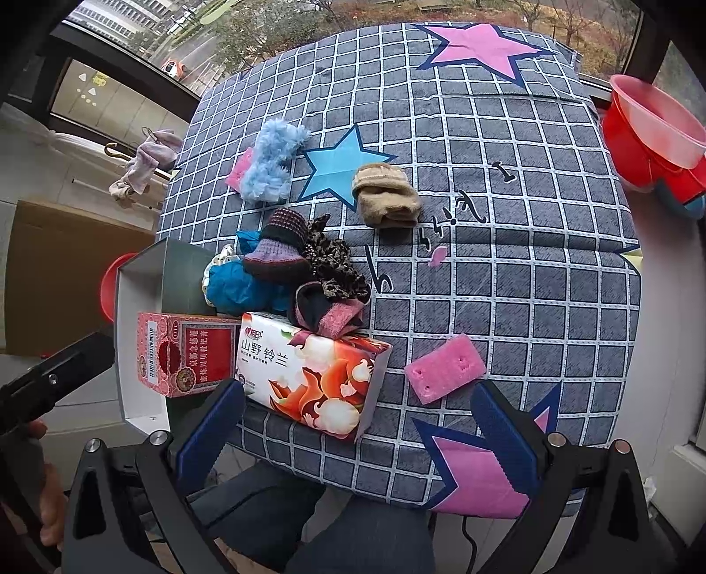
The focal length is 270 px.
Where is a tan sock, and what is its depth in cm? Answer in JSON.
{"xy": [386, 197], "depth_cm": 25.3}
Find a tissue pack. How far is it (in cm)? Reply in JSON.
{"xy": [309, 377], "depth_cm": 23.8}
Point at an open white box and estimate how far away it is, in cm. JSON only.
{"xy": [140, 283], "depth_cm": 41.2}
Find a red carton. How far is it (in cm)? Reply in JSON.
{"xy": [185, 353], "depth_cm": 21.8}
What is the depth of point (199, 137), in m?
0.45
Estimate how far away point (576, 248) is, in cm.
21.4
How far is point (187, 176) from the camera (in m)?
0.44
